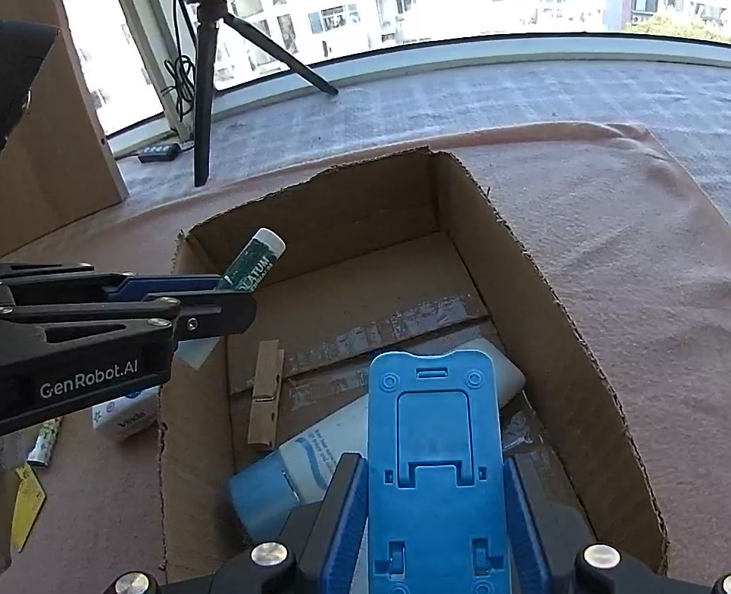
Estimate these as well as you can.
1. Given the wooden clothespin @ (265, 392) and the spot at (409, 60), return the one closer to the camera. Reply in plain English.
The wooden clothespin @ (265, 392), it seems.
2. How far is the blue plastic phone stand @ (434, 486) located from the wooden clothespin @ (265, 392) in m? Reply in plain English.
Somewhere around 0.143 m.
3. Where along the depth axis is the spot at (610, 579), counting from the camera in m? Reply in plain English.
0.060 m.
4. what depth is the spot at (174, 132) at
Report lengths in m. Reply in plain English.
0.557 m.
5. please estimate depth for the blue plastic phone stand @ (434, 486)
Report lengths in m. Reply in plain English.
About 0.113 m from the camera.
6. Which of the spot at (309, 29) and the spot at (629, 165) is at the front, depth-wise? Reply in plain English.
It's the spot at (629, 165).
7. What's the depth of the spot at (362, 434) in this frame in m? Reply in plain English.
The camera is 0.194 m from the spot at (362, 434).
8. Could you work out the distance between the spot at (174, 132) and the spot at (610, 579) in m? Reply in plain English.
roughly 0.636 m
